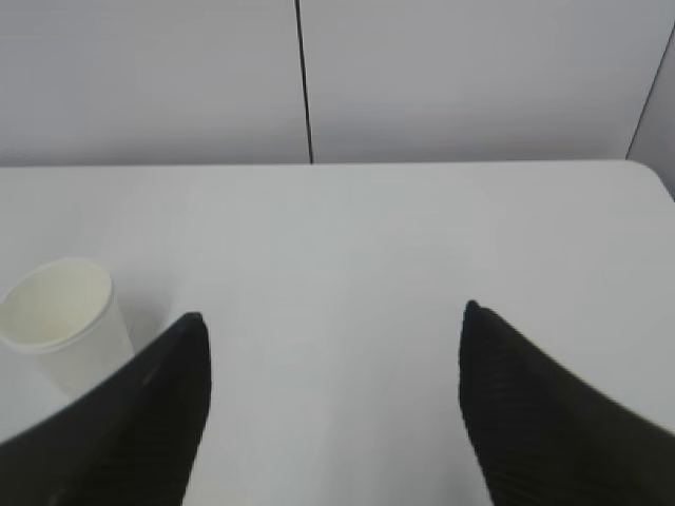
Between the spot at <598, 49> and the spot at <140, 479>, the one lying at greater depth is the spot at <598, 49>.
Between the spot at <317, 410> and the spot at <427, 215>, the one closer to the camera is the spot at <317, 410>.
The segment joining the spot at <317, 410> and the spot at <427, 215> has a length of 23.4 centimetres.
